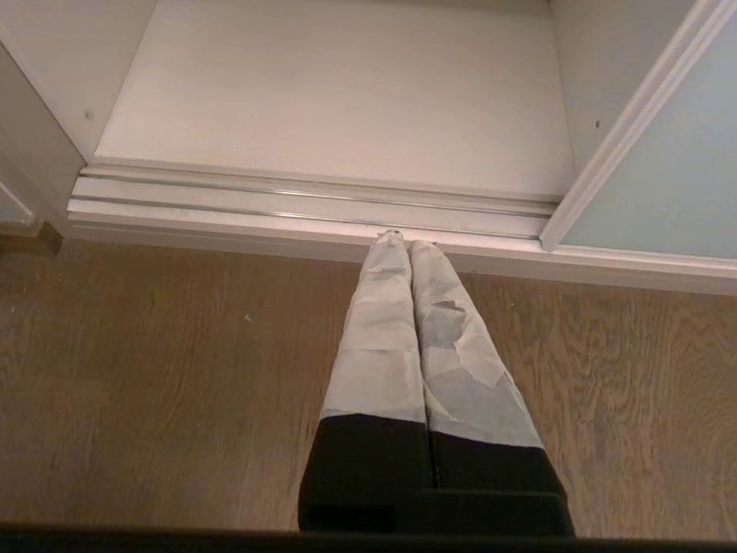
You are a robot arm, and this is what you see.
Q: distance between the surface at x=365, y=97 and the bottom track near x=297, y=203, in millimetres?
239 millimetres
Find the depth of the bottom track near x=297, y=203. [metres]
0.762 metres
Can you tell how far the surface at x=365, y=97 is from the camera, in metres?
0.852 metres
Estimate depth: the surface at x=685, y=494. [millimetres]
683 millimetres
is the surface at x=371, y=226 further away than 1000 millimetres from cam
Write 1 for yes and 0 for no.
0
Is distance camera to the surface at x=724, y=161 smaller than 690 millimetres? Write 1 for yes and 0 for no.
1
